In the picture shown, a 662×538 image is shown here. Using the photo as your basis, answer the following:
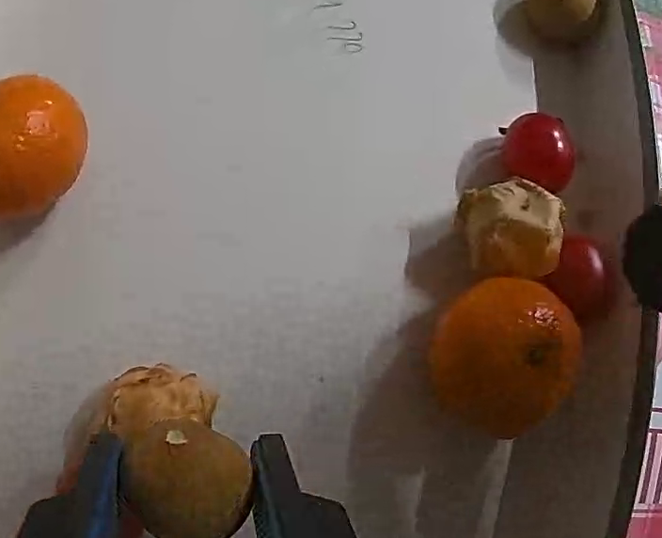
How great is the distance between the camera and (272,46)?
16.2 centimetres

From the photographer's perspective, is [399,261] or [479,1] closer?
[399,261]

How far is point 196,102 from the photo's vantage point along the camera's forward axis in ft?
0.51

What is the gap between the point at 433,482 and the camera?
150mm

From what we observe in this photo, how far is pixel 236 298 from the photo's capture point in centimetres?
14.8

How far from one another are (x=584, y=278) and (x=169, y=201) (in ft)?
0.38

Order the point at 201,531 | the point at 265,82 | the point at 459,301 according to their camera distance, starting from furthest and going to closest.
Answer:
the point at 265,82 → the point at 459,301 → the point at 201,531

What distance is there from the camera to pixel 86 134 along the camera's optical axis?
13.5 cm

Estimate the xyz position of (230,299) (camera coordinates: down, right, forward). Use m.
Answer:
(0.008, -0.026, 0.148)

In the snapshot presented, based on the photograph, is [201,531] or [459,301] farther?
[459,301]

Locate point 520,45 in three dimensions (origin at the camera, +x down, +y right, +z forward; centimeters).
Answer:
(-7.4, 6.7, 17.9)

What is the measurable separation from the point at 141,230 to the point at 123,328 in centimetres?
2.6

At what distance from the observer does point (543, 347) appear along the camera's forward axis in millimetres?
128

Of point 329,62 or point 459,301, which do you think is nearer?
point 459,301

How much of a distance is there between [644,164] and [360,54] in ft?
0.29

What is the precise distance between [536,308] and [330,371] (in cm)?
5.5

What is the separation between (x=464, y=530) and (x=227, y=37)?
15.7 cm

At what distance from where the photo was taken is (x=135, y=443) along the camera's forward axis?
10.5 centimetres

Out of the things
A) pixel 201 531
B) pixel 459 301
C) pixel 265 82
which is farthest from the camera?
pixel 265 82

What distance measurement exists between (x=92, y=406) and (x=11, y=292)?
0.04 meters

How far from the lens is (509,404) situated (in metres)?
0.13

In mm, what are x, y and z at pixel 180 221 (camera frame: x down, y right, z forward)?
(-13, -39, 149)

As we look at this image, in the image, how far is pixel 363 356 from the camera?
152 millimetres
